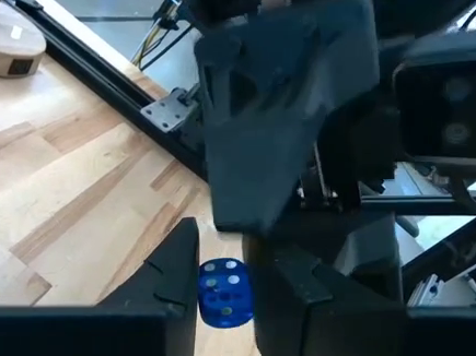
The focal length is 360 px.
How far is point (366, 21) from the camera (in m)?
0.103
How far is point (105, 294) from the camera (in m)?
0.286
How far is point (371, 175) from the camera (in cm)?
15.3
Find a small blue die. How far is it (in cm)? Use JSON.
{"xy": [222, 295], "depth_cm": 9.2}
